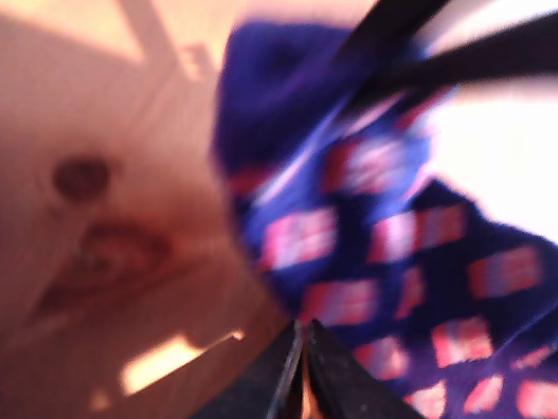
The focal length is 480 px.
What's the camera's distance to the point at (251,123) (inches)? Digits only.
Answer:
4.1
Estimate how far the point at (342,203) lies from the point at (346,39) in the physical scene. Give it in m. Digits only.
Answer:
0.059
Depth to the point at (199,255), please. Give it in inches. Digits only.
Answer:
6.0
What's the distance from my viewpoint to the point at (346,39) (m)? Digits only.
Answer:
0.097
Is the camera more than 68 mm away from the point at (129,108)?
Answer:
Yes
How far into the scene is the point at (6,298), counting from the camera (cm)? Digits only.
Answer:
12.5
